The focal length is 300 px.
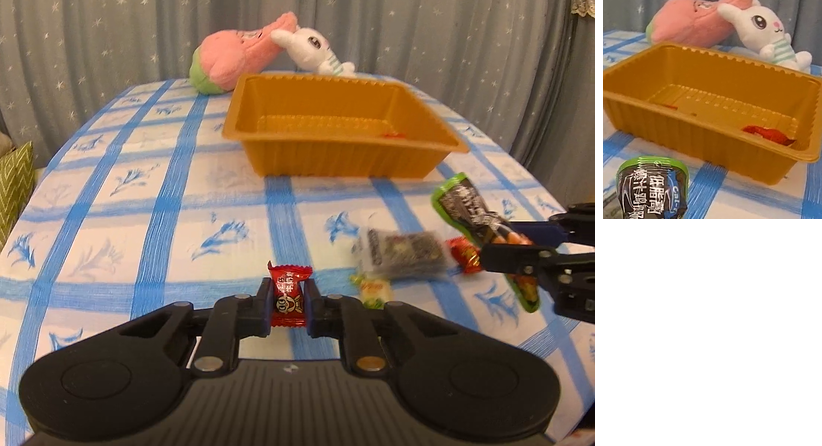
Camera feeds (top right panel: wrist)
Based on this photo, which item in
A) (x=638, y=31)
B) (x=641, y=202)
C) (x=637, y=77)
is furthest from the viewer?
(x=638, y=31)

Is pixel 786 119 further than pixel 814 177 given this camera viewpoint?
Yes

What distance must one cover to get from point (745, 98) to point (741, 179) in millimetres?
175

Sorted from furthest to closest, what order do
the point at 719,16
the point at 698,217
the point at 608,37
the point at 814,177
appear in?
the point at 608,37, the point at 719,16, the point at 814,177, the point at 698,217

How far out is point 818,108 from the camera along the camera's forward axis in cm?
33.6

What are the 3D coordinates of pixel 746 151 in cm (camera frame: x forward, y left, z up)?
(28.7, -3.2, -4.0)

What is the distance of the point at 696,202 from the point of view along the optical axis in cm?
26.8

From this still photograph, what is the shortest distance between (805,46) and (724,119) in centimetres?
47.4

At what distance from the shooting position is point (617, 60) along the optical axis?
23.54 inches

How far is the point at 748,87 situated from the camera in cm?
45.0

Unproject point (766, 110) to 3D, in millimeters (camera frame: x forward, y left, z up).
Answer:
(446, -80, 0)

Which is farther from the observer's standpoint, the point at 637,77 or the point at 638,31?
the point at 638,31

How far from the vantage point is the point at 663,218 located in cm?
13.4

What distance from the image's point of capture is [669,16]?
587 millimetres

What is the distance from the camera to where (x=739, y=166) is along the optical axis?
30.6 cm

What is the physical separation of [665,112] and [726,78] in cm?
19.1

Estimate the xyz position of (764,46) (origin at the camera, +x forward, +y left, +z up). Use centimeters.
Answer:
(54.4, -9.8, 11.7)

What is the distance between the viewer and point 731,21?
555mm

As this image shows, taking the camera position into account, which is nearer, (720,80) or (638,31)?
(720,80)

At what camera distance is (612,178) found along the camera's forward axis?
282mm

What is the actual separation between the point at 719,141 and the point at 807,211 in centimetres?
11.2

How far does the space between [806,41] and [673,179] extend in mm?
708

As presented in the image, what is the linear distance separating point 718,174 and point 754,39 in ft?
1.02
